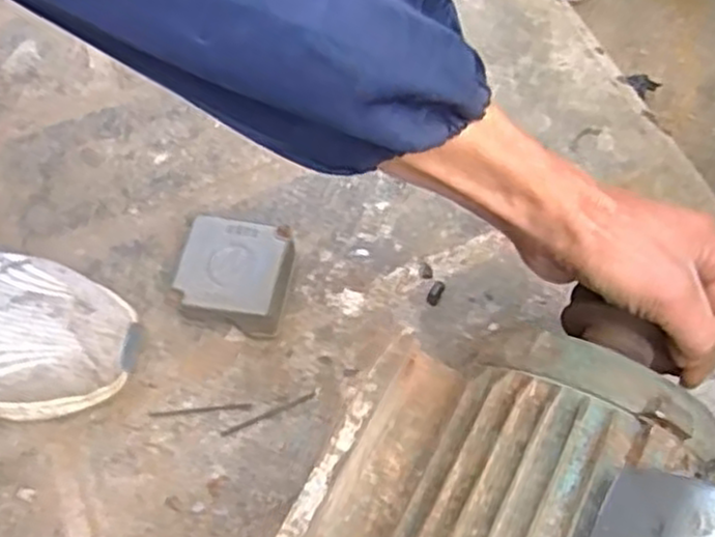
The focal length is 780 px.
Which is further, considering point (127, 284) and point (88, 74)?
point (88, 74)

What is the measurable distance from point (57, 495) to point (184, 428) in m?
0.089

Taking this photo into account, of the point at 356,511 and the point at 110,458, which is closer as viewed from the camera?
the point at 356,511

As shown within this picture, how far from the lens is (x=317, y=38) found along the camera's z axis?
11.16 inches

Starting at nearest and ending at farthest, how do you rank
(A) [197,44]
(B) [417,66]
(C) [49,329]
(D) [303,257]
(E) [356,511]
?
(A) [197,44], (B) [417,66], (E) [356,511], (C) [49,329], (D) [303,257]

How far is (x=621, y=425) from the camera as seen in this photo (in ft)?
1.089

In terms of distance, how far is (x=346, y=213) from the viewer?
1.949 feet

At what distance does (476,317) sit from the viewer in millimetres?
548

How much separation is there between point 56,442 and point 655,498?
40.3 cm

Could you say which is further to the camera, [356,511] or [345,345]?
[345,345]

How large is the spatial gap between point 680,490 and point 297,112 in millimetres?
204

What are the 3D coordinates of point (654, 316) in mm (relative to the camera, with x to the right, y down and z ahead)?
(146, 24, 371)

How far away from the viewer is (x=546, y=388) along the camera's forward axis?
1.135 ft

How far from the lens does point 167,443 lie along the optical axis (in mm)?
531

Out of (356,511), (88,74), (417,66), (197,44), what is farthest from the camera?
(88,74)

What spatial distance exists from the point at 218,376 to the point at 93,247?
147 mm

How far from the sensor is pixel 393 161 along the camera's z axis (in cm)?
36.1

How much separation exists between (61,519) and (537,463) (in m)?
0.336

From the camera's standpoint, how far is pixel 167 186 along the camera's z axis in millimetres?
624

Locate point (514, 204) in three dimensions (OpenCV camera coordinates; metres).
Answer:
(0.076, -0.031, 0.372)

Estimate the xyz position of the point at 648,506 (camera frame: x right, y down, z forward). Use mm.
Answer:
(112, 92, 291)

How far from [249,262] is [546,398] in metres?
0.265

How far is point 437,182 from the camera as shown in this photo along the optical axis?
0.368 metres
